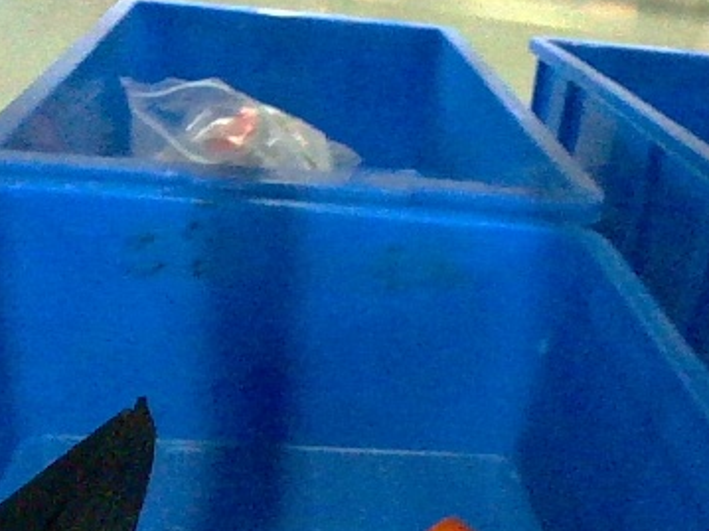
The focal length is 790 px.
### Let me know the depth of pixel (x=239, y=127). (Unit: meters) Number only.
0.639

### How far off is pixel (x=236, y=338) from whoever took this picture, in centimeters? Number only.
43.6

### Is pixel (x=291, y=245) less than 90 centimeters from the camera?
yes

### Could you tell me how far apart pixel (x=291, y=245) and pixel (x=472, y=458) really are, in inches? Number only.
6.9

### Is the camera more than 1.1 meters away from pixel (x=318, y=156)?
no

